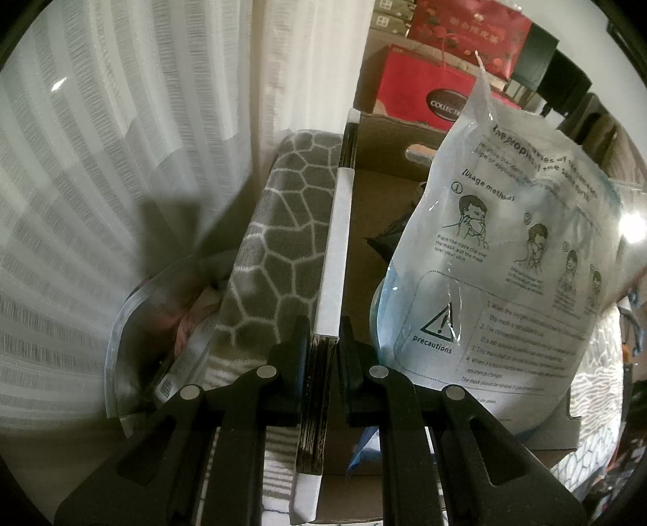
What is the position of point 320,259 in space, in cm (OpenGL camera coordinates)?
(-0.1, 0.1, -17.4)

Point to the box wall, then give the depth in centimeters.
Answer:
[337, 251], 10.8 centimeters

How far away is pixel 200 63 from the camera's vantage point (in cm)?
15.0

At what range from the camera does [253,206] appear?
356 mm

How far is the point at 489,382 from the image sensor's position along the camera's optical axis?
8.7 centimetres

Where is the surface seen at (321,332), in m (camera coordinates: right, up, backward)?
(0.000, -0.027, -0.091)

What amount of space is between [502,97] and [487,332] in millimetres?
566

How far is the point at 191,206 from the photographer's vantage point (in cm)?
30.8

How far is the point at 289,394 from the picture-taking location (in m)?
0.069

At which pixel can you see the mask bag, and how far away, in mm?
(497, 259), 85 mm

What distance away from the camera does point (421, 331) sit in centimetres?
9.2

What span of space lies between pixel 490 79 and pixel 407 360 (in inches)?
26.50

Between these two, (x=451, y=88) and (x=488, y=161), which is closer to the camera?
(x=488, y=161)

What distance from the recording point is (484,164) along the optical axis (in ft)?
0.264

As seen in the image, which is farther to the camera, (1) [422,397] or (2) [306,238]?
(2) [306,238]

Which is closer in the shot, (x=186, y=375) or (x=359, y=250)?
(x=359, y=250)

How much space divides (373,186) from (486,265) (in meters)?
0.144

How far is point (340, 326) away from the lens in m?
0.098

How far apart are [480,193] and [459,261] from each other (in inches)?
1.17
